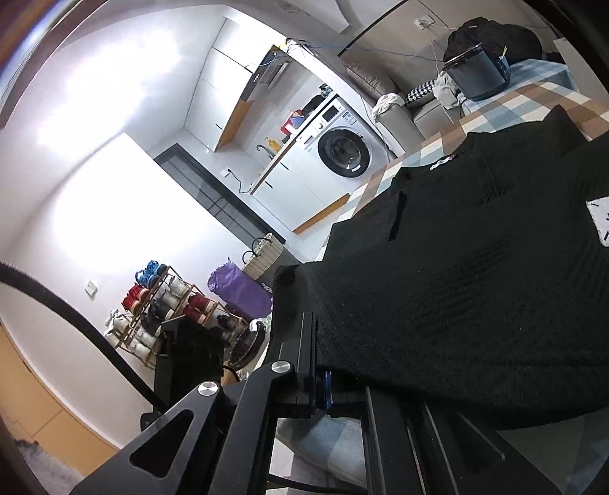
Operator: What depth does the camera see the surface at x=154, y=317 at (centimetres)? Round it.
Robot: 143 cm
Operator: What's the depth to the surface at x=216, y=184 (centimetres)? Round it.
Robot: 364 cm
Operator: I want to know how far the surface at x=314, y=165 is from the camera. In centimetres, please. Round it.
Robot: 283 cm
